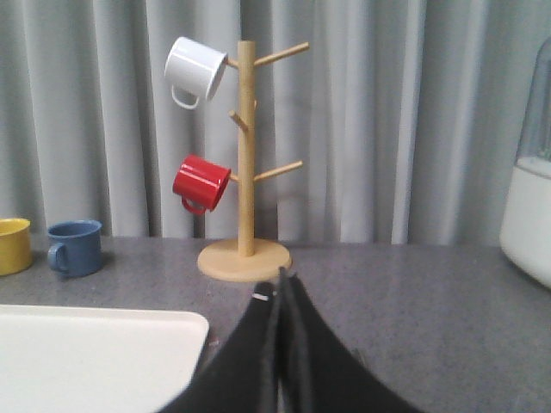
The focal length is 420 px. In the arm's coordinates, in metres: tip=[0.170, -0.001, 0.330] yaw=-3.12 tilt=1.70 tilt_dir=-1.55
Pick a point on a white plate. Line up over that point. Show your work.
White plate: pixel (98, 360)
Spot straight below the gripper: below the image
Offset right in the image ≈ -0.195 m
Offset up in the image ≈ 0.282 m
Image right, in the arm's axes = (cos(yaw), sin(yaw)) = (cos(-3.12), sin(-3.12)) = (-1.000, -0.022)
Image up, in the arm's axes = (-sin(yaw), cos(yaw)) = (0.022, -1.000)
Move = offset right × image right + offset up × image up = -0.195 × (-1.000, -0.022) + 0.282 × (0.022, -1.000) = (0.201, -0.278) m
New position = tip + move = (0.170, -0.001) + (0.201, -0.278) = (0.371, -0.279) m
Distance to move = √(0.201² + (-0.278)²) = 0.343 m
Lined up already (within 0.02 m)? 0.343 ≥ 0.02, so no
